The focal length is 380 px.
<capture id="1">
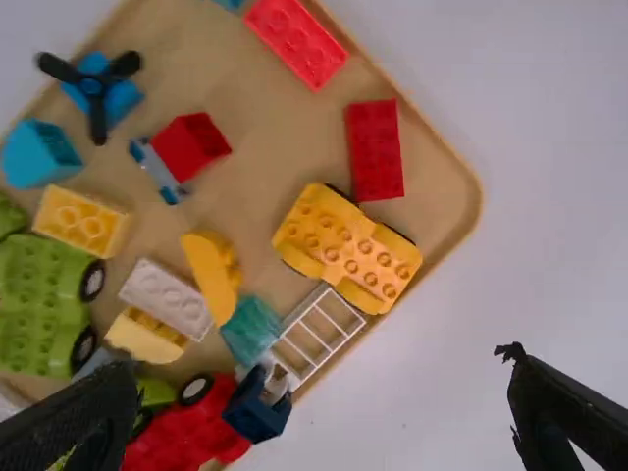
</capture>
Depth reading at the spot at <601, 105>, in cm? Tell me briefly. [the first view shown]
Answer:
Estimated at 28.1 cm.
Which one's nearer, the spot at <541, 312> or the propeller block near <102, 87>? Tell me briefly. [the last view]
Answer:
The propeller block near <102, 87> is closer.
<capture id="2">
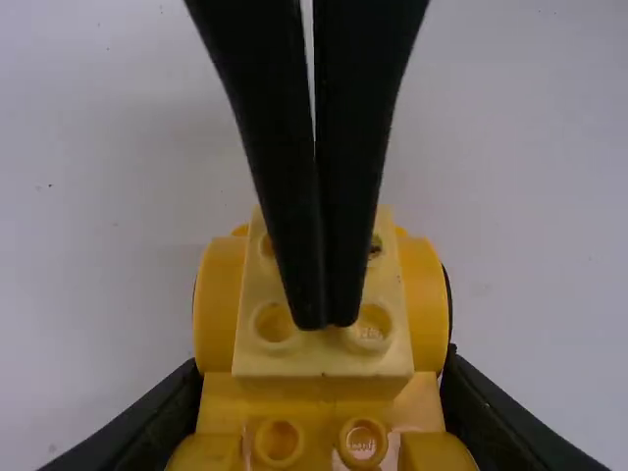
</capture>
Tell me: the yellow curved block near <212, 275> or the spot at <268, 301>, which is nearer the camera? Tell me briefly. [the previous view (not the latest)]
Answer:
The yellow curved block near <212, 275> is closest.
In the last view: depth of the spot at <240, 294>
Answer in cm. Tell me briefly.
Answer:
Close to 8.1 cm.
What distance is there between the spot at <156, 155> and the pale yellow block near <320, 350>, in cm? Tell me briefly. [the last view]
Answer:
The distance is about 11.4 cm.
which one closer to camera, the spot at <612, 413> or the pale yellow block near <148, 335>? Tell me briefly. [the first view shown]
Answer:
Closer: the spot at <612, 413>
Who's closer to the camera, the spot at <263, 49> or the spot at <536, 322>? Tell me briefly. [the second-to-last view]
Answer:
The spot at <263, 49> is the nearer one.
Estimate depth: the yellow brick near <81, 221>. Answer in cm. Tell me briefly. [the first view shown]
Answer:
Roughly 24.1 cm from the viewpoint.
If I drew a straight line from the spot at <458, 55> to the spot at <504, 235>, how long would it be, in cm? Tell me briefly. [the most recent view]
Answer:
Roughly 10.9 cm in a straight line.
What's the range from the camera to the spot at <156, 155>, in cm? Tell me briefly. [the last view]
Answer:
Roughly 14.8 cm from the viewpoint.
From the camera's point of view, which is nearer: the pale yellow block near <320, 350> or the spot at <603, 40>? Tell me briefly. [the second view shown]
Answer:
Should be the pale yellow block near <320, 350>.
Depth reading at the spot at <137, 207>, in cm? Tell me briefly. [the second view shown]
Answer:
Maybe 13.4 cm.
